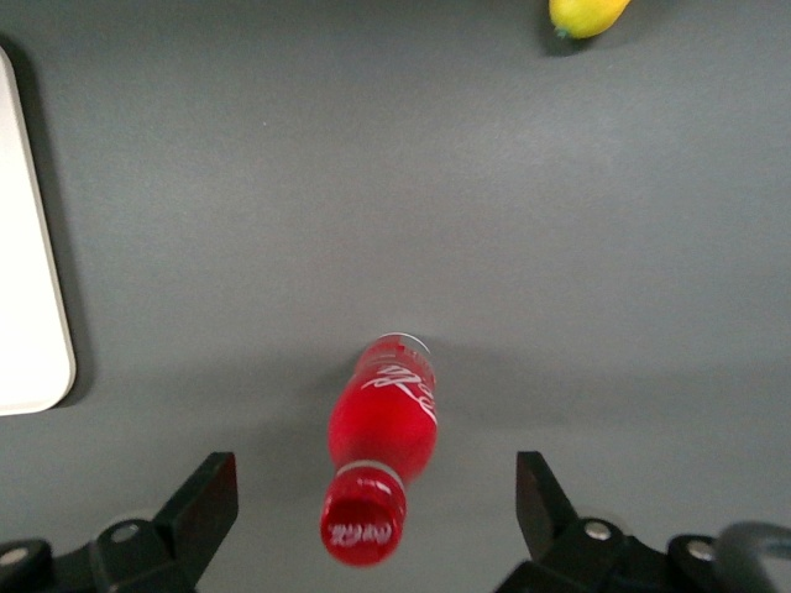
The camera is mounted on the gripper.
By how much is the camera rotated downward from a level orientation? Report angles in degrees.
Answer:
83°.
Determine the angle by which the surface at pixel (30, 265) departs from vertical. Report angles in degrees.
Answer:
86°.
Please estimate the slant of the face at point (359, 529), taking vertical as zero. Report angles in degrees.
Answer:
85°.
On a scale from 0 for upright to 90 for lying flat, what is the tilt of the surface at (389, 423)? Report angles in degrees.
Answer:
17°.
